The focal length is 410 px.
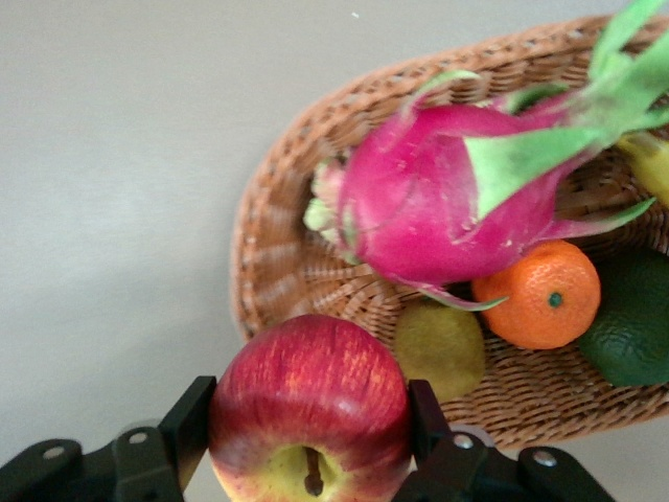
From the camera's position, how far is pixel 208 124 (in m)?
0.291

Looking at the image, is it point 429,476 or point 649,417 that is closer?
point 429,476

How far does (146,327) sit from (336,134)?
0.215 m

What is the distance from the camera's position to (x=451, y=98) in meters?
0.222

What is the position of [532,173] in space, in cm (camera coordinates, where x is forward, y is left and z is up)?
(16.5, -8.0, 3.4)

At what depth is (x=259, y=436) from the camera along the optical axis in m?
0.118

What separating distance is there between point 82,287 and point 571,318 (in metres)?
0.345

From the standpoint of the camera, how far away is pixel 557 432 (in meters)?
0.257

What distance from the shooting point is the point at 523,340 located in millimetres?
242

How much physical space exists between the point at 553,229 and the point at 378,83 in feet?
0.398

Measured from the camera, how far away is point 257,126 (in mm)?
290

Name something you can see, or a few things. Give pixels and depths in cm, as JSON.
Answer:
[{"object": "basket", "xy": [272, 241], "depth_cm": 24.9}, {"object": "brownish-green fruit", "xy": [439, 349], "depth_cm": 25.1}]

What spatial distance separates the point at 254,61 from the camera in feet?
0.927

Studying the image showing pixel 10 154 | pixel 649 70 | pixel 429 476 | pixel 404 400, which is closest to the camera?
pixel 429 476

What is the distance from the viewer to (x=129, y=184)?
0.300 m

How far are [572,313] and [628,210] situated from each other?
64 mm

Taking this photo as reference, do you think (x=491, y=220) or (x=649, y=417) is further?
(x=649, y=417)

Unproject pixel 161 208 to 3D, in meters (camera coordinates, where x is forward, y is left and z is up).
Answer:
(0.302, 0.132, 0.035)
